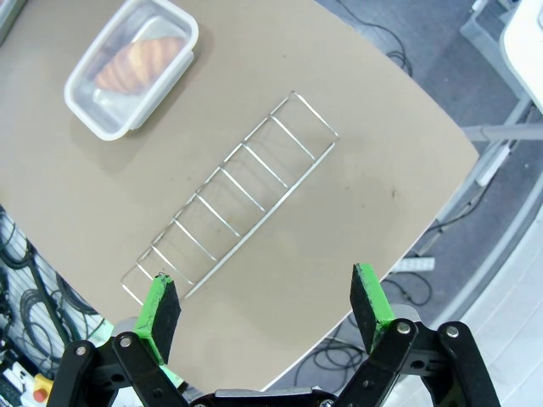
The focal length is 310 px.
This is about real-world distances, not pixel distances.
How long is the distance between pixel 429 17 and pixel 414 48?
0.232 m

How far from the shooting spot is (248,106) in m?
0.405

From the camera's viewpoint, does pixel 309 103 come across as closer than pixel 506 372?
Yes

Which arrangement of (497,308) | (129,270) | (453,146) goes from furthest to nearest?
(497,308)
(129,270)
(453,146)

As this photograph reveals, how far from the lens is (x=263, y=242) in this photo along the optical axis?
16.62 inches

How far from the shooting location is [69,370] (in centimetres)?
7.2

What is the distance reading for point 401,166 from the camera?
0.399 m

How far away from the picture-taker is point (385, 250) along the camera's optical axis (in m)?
0.412

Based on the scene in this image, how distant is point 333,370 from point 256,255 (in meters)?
1.234

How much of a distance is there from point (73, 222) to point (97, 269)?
0.090m

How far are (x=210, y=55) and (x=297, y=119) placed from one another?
15.9 cm

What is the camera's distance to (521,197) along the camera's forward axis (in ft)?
4.256

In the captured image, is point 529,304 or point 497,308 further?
point 497,308

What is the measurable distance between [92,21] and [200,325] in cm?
55.6

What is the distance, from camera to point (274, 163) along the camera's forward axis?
0.411m

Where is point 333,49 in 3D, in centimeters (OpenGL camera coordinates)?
(8.2, 22.4, -38.9)

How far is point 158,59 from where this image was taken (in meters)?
0.400

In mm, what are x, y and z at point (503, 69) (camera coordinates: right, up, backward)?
(1195, 730, -1174)

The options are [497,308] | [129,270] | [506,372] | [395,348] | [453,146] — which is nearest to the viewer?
[395,348]

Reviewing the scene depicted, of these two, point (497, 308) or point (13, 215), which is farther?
point (497, 308)

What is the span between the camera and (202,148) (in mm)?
415

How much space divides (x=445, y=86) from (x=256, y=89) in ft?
4.045

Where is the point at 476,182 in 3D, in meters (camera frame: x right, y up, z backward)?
(1.010, 0.130, -1.315)
